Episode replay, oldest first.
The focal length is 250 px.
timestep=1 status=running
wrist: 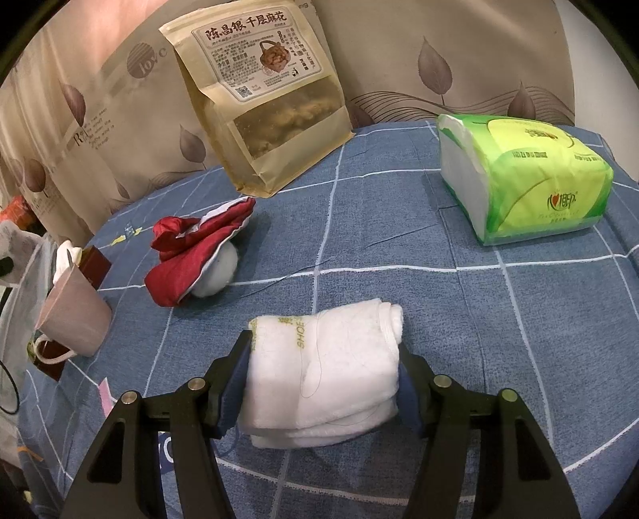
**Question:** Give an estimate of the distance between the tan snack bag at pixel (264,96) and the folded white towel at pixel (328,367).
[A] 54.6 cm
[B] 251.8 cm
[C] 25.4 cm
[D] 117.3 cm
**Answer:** C

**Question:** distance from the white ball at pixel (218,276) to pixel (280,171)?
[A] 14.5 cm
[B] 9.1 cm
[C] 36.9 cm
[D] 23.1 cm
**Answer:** A

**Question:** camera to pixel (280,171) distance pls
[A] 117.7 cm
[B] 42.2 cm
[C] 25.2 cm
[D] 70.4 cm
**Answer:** C

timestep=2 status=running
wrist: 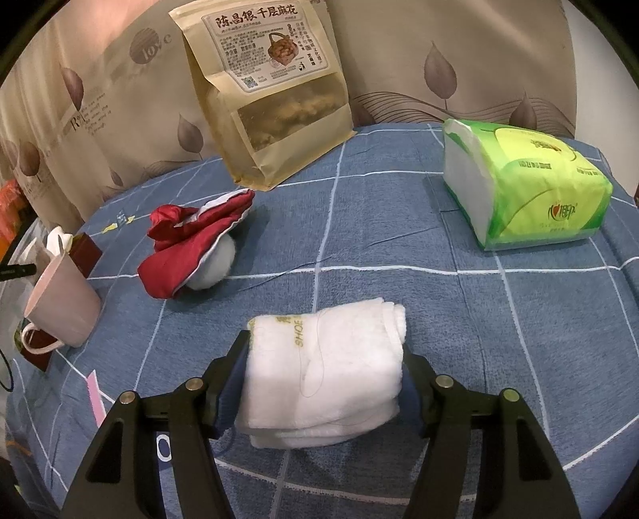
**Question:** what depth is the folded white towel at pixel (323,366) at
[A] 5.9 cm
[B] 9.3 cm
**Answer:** B

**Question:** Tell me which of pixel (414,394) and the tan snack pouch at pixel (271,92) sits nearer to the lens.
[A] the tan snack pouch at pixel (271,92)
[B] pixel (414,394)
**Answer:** B

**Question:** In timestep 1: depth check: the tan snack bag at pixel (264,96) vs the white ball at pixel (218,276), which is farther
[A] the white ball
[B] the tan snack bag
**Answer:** B

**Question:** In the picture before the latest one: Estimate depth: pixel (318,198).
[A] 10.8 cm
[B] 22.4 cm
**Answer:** B

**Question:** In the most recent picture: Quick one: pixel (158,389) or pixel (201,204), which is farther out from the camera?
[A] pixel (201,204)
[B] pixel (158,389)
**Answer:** A

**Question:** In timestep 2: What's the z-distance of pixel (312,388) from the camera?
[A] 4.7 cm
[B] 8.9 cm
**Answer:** B

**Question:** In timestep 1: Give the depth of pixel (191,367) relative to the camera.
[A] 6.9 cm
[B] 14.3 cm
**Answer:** B

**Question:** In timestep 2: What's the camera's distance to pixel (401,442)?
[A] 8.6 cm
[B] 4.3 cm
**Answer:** A

